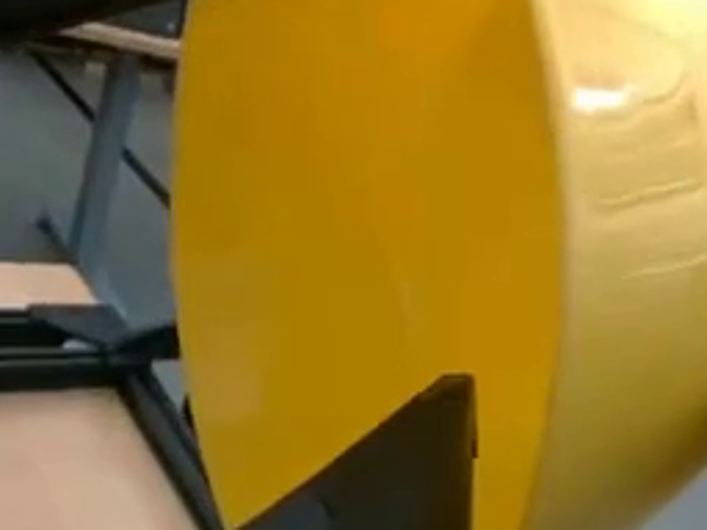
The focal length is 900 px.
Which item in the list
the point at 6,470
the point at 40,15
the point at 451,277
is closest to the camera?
the point at 40,15

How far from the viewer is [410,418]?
8.9cm

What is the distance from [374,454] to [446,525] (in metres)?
0.010

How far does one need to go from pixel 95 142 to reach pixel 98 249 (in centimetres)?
36.4

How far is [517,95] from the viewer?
14.3 cm

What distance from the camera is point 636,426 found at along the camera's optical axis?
9.1 centimetres

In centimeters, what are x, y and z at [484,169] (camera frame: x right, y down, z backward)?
(2.3, -1.7, -15.4)

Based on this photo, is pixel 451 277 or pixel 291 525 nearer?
pixel 291 525

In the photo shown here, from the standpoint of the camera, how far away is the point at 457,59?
15.2 cm

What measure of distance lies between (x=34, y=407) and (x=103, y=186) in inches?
82.06

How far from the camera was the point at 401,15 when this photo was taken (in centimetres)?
15.5

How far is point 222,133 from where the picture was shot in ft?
0.603

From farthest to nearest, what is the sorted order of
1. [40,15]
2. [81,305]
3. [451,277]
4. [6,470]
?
1. [81,305]
2. [6,470]
3. [451,277]
4. [40,15]

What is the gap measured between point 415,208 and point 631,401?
3.33 inches

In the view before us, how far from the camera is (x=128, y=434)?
0.599 m

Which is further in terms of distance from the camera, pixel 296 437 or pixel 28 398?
pixel 28 398

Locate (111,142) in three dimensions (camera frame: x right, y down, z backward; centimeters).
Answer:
(-62.7, -32.9, -252.4)

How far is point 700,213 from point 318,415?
0.100 metres

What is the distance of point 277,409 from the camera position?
0.176m

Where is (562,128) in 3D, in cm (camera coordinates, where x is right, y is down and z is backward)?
(2.0, -1.3, -8.2)

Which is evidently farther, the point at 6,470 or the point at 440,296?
the point at 6,470

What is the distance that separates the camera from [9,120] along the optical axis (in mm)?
3657

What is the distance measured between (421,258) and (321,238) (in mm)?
22
